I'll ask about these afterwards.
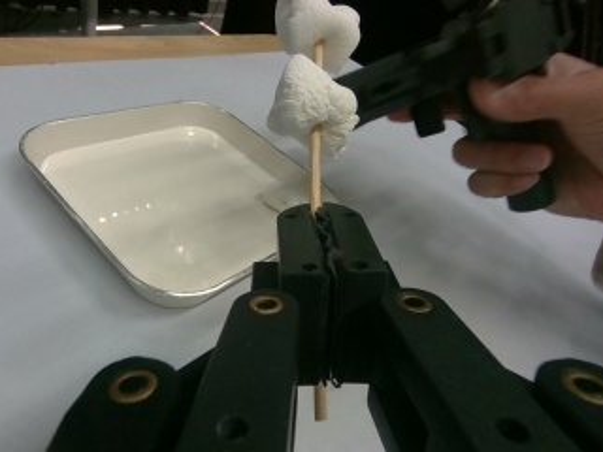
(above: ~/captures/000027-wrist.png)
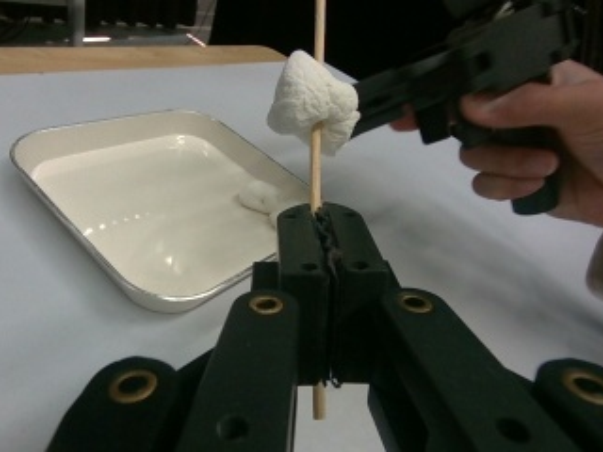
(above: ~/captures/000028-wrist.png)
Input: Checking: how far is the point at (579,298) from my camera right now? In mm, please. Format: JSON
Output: {"answer_mm": 337}
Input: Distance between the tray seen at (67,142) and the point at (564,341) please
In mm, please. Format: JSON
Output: {"answer_mm": 351}
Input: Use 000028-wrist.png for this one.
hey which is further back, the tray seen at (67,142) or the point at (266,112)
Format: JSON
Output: {"answer": "point at (266,112)"}
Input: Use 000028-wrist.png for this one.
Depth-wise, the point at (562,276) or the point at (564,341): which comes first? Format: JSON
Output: {"answer": "point at (564,341)"}
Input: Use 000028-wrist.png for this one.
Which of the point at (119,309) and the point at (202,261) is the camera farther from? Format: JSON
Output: {"answer": "point at (202,261)"}
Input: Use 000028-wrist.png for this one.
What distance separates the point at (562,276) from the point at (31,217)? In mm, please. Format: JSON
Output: {"answer_mm": 394}
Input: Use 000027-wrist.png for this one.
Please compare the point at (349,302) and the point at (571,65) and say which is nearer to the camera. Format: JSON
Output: {"answer": "point at (349,302)"}
